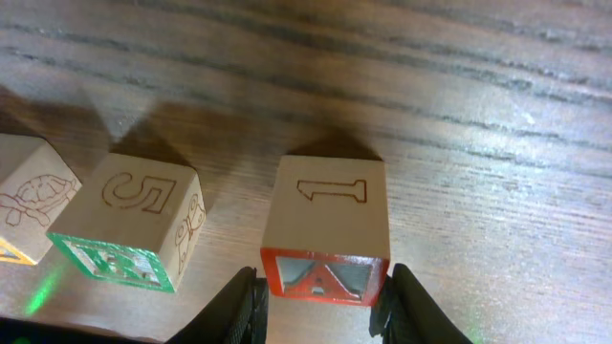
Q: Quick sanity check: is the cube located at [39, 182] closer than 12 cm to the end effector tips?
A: Yes
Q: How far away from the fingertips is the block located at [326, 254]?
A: Approximately 0.026 m
